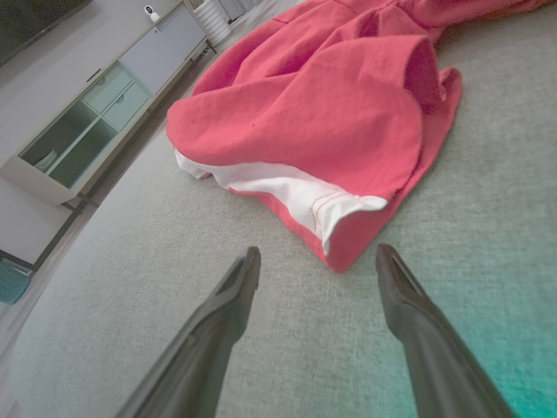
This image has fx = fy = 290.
What distance is there between point (554,271) and point (342,49)?
A. 6.9 centimeters
B. 12.8 centimeters
C. 3.8 centimeters
D. 2.0 centimeters
Answer:
B
Which is farther away in this picture, point (342,49) or point (405,39)?
A. point (342,49)
B. point (405,39)
Answer:
A
Has point (134,213) got more than 60 centimeters of space between it and the camera?
A. No
B. Yes
Answer:
A
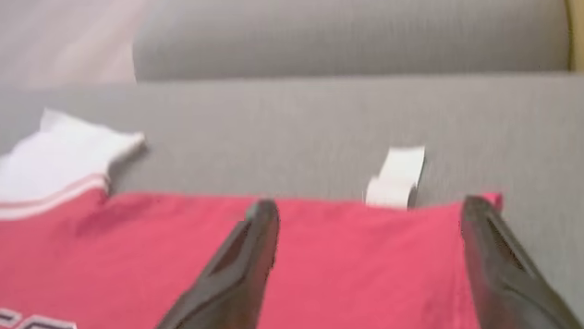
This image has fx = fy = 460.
What distance is there between point (556,226) and point (317,171)?
A. 31.3 centimeters
B. 15.1 centimeters
C. 64.9 centimeters
Answer:
B
Which is farther away in this picture, point (364,173) or point (334,253)?
A. point (334,253)
B. point (364,173)
Answer:
B
Has point (317,171) got more than 18 centimeters of space between it and the camera?
A. No
B. Yes
Answer:
B
